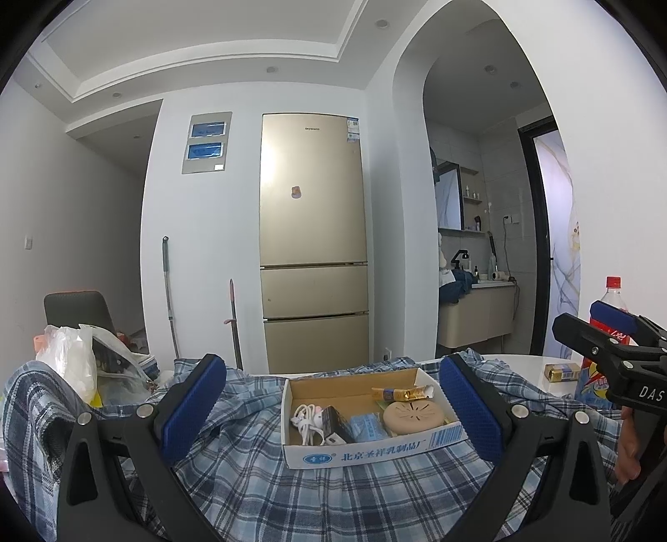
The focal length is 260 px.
### Work out which of the spot at pixel (432,411) and the spot at pixel (236,340) is closer to the camera. Answer in a sentence.
The nearer one is the spot at pixel (432,411).

### Work out which of the spot at pixel (313,176) and the spot at pixel (465,289) is closer to the camera. Answer in a sentence.
The nearer one is the spot at pixel (313,176).

### Work out which of the spot at pixel (377,463) and the spot at pixel (389,297) is closer to the camera. Answer in a sentence.
The nearer one is the spot at pixel (377,463).

### Depth reading at the spot at pixel (168,269)? A rough figure will do. Tell me briefly.
Somewhere near 148 cm.

### Please estimate how far the spot at pixel (432,411) lies from the spot at pixel (377,463). A rough figure will do. Tell me briefly.
Just about 10 cm.

